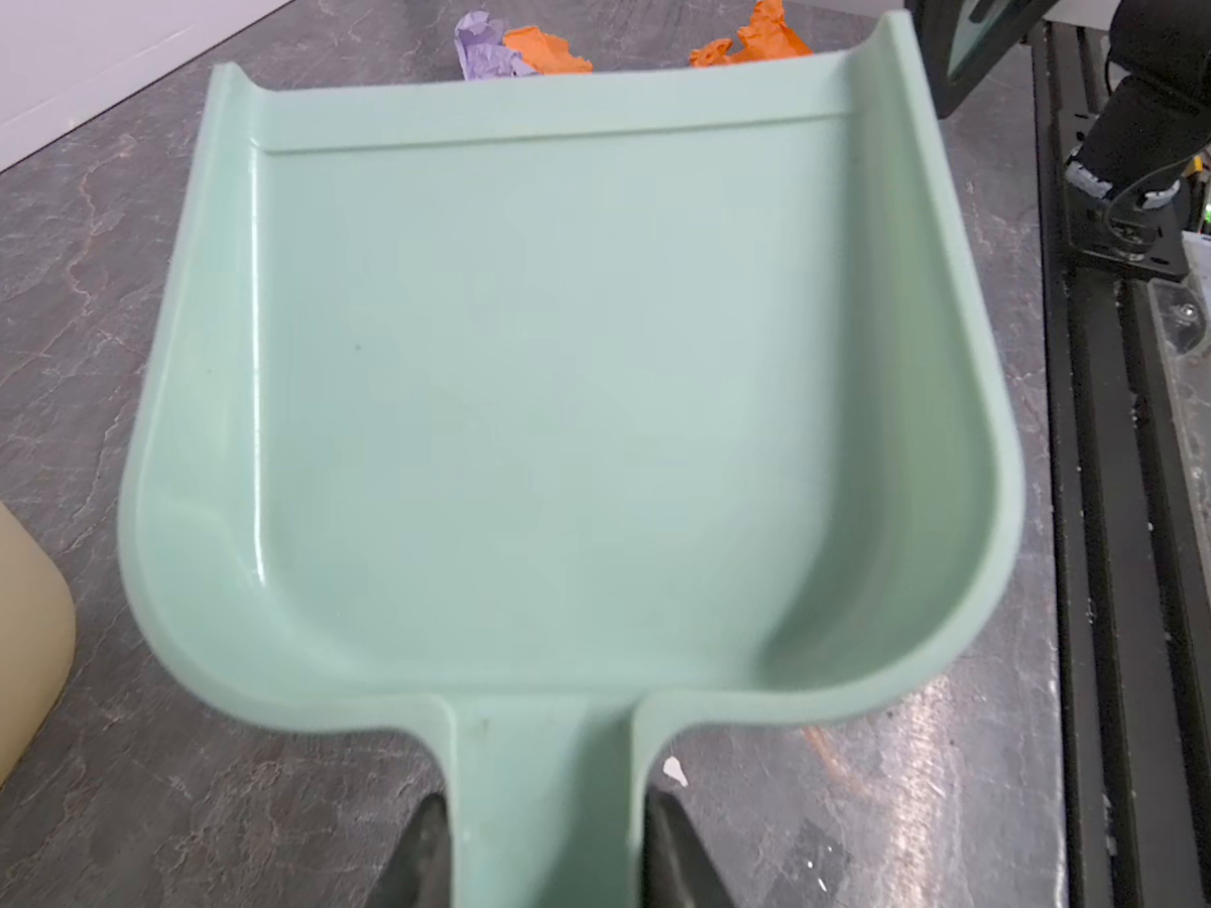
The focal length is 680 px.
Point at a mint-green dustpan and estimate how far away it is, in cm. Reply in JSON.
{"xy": [566, 377], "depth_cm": 13.2}
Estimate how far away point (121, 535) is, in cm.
10.3
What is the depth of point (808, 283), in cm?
13.0
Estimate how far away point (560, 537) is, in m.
0.127
